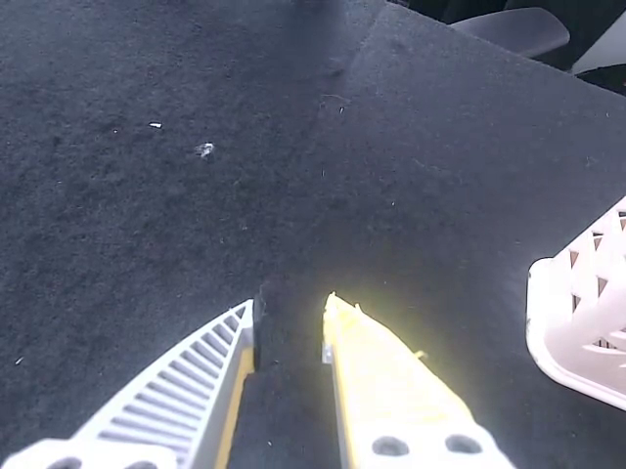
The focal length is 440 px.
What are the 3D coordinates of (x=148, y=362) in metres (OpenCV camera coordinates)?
(-0.060, 0.051, 0.174)

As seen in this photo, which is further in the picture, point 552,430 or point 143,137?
point 143,137

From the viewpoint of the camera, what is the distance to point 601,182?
288mm

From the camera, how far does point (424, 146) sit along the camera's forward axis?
0.901 ft

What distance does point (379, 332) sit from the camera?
118 millimetres

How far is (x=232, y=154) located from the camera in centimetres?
24.1

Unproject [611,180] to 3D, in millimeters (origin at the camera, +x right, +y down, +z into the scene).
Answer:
(203, -33, 292)

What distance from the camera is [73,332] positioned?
175 mm

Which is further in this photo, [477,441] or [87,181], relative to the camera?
[87,181]

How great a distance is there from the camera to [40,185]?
208 mm

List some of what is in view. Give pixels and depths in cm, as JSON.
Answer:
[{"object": "table", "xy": [195, 194], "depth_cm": 22.2}]

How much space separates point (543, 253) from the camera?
246 mm

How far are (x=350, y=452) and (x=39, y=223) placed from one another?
177mm

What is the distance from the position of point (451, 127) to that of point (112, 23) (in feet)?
0.737

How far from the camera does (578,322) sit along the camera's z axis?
184 mm

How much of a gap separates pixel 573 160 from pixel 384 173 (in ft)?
0.449

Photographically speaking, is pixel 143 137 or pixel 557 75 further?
pixel 557 75

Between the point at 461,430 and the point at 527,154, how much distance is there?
253 millimetres
